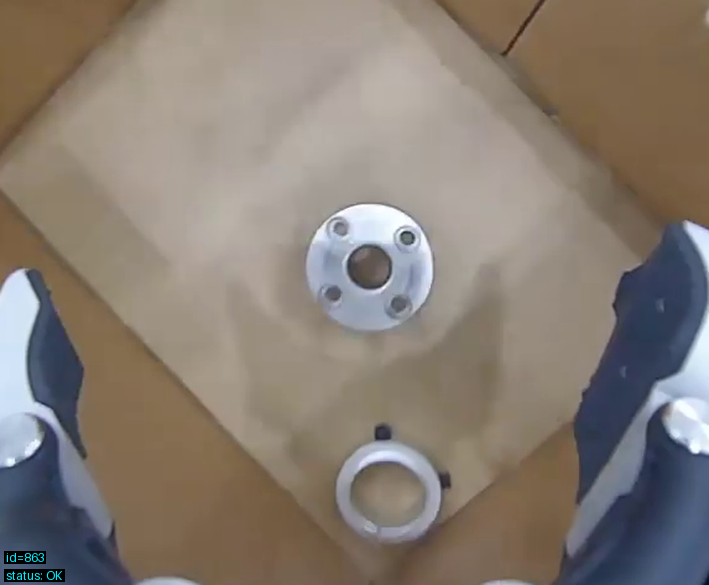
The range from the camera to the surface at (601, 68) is eighteen centimetres.
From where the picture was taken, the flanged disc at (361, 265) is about twenty-seven centimetres away.
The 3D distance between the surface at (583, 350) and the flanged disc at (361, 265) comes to eleven centimetres.
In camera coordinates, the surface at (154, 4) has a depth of twenty-seven centimetres.
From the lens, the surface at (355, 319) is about twenty-seven centimetres away.
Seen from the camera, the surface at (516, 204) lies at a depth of twenty-seven centimetres.
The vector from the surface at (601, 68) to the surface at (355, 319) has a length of fifteen centimetres.
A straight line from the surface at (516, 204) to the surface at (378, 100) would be eight centimetres long.
